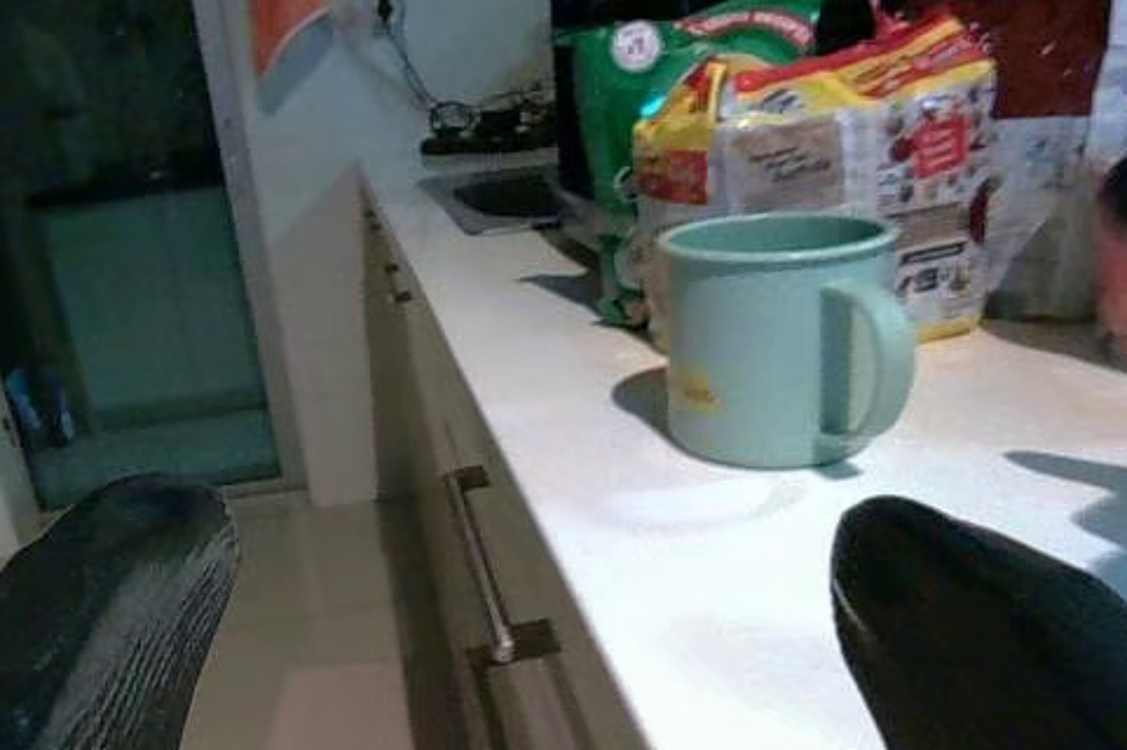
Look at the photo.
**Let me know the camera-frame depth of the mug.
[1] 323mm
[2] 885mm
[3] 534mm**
[1] 323mm

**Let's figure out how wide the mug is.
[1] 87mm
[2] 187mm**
[1] 87mm

